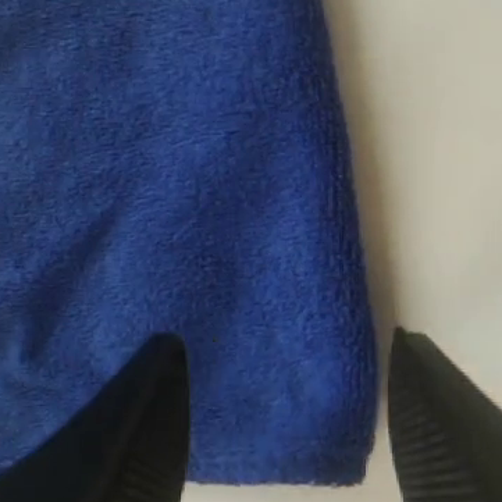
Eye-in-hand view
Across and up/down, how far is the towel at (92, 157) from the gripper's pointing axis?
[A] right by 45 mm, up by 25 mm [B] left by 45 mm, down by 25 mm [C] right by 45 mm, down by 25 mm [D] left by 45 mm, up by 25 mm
D
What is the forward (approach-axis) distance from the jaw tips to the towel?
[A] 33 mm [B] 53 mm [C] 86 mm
B
